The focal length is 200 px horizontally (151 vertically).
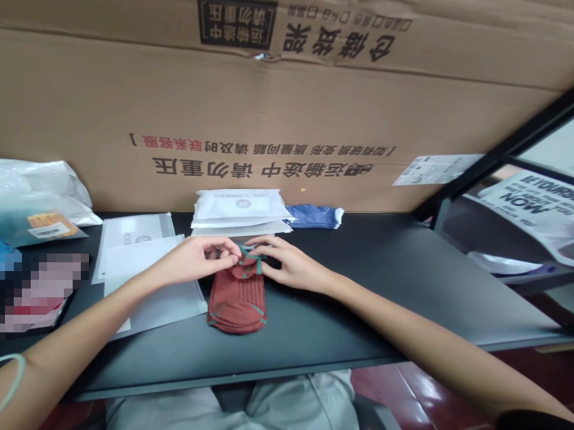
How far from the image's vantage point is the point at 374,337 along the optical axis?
323mm

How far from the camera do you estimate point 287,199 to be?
1.716ft

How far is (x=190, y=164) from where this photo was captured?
1.143ft

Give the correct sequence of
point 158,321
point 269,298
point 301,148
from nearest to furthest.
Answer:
point 158,321, point 269,298, point 301,148

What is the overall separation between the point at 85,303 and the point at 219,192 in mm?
327

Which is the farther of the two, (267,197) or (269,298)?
(267,197)

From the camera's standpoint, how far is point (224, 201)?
1.225 ft

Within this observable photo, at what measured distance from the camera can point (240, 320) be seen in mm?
249

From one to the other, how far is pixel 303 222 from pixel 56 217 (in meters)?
0.500

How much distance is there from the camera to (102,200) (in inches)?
14.55

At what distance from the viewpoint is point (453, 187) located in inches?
24.54

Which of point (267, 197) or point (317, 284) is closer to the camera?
point (317, 284)

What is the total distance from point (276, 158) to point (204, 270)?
0.976ft

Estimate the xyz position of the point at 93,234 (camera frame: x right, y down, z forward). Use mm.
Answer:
(-395, 53, 326)

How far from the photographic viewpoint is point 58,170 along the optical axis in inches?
10.57

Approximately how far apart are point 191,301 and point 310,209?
0.388 metres

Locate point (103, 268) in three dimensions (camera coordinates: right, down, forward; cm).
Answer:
(-31.1, 12.2, 27.2)

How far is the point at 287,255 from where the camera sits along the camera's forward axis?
0.321m

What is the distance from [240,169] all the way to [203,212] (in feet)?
0.438

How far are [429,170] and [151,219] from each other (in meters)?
0.677

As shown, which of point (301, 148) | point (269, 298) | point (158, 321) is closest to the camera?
point (158, 321)

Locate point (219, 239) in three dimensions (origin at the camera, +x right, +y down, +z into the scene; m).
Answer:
(-0.104, 0.050, 0.288)
